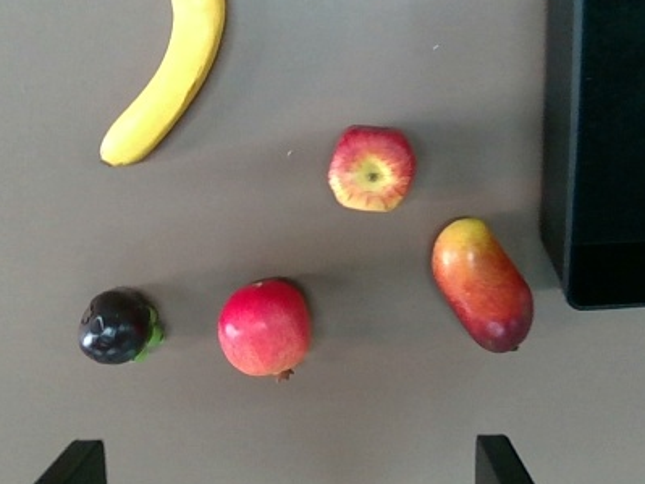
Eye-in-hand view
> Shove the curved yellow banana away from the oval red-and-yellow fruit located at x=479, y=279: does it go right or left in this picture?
Left
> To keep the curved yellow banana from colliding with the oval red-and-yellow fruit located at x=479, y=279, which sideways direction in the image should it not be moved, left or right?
Right
